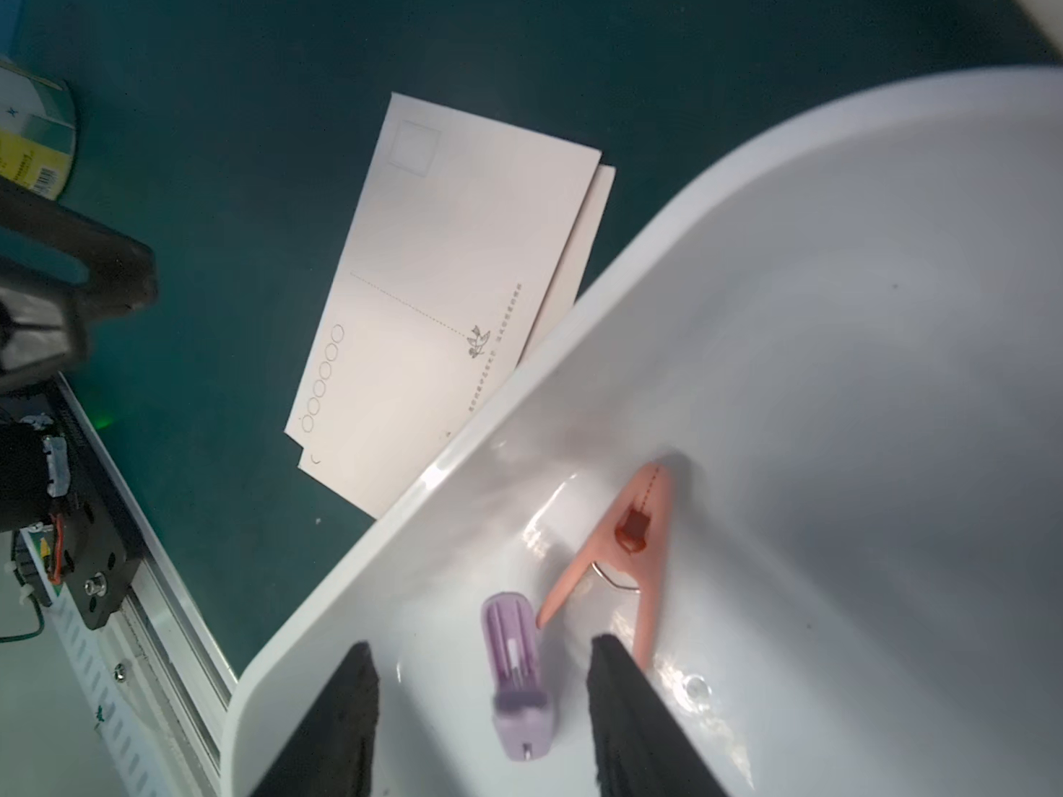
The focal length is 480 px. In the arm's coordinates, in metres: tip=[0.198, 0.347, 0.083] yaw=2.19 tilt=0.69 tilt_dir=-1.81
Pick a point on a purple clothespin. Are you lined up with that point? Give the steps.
Purple clothespin: at (522, 701)
Where the gripper would land if lowered vertically: (571, 582)
Gap right in the image ≈ -0.012 m
Gap up in the image ≈ -0.032 m
Image right, in the arm's axes = (cos(yaw), sin(yaw)) = (cos(2.19), sin(2.19)) = (-0.580, 0.814)
Image up, in the arm's axes = (-sin(yaw), cos(yaw)) = (-0.814, -0.580)
Move = gap right × image right + gap up × image up = -0.012 × (-0.580, 0.814) + (-0.032) × (-0.814, -0.580) = (0.033, 0.009) m
Target = tip + move = (0.198, 0.347) + (0.033, 0.009) = (0.231, 0.356) m
Length of the move = √(0.033² + 0.009²) = 0.034 m
Lined up (within 0.02 m)? 0.034 ≥ 0.02, so no
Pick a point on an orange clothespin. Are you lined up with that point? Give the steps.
Orange clothespin: at (627, 541)
Where the gripper would land if lowered vertically: (571, 582)
Gap right in the image ≈ 0.018 m
Gap up in the image ≈ 0.014 m
Image right, in the arm's axes = (cos(yaw), sin(yaw)) = (cos(2.19), sin(2.19)) = (-0.580, 0.814)
Image up, in the arm's axes = (-sin(yaw), cos(yaw)) = (-0.814, -0.580)
Move = gap right × image right + gap up × image up = 0.018 × (-0.580, 0.814) + 0.014 × (-0.814, -0.580) = (-0.022, 0.007) m
Target = tip + move = (0.198, 0.347) + (-0.022, 0.007) = (0.176, 0.354) m
Length of the move = √((-0.022)² + 0.007²) = 0.023 m
Lined up (within 0.02 m)? 0.023 ≥ 0.02, so no
